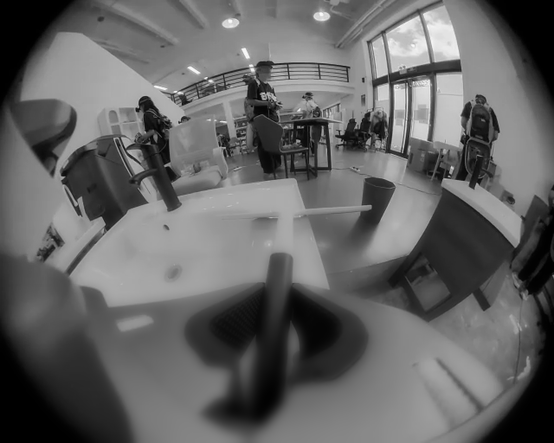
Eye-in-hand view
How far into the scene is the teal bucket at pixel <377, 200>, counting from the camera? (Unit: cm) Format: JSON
{"result_cm": 72.3}

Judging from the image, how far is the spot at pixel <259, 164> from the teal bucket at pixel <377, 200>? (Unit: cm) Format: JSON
{"result_cm": 260.9}

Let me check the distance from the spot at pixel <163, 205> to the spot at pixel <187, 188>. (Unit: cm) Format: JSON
{"result_cm": 45.0}

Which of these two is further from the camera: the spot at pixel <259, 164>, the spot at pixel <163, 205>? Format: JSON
{"result": "spot at pixel <259, 164>"}

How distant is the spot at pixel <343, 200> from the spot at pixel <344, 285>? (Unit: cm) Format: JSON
{"result_cm": 76.0}

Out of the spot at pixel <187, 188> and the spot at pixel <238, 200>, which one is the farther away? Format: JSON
{"result": "spot at pixel <187, 188>"}

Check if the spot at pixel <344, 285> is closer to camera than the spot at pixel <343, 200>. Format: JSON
{"result": true}

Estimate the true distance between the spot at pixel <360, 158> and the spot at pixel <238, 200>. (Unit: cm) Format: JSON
{"result_cm": 323.7}

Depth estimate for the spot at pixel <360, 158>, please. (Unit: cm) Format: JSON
{"result_cm": 250.5}

